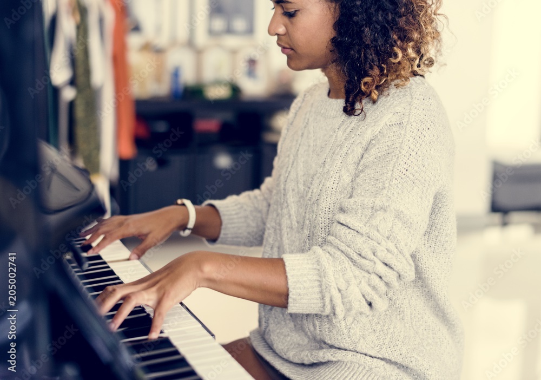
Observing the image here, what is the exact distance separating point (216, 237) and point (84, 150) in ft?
7.28

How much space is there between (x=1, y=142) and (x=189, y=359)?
1.90 ft

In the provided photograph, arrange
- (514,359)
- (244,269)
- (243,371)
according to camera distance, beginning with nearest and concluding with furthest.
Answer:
(243,371)
(244,269)
(514,359)

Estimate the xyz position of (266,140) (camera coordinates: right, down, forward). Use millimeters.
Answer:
(-26, -364, 4531)

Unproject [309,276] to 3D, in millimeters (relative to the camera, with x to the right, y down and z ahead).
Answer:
(70, 156, 1115)

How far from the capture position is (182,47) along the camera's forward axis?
177 inches

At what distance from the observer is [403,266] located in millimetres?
1129

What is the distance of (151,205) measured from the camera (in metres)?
4.12

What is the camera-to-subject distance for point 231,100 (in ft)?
14.0

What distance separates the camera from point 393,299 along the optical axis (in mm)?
1275

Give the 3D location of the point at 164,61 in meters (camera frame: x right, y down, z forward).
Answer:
(-0.76, -0.92, 4.43)

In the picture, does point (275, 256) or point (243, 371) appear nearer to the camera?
point (243, 371)

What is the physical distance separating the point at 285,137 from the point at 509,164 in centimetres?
362

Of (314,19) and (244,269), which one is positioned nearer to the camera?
(244,269)

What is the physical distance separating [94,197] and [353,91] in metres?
0.61

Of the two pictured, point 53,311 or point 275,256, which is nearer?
point 53,311

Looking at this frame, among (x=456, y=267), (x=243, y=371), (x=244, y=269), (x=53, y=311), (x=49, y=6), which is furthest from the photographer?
(x=456, y=267)

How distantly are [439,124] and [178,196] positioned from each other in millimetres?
3138

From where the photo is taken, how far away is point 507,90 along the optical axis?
4.88m

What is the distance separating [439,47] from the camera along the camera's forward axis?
1.44 meters

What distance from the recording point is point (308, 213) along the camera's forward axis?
135cm

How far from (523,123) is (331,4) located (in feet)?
13.8

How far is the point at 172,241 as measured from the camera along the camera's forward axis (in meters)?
4.23
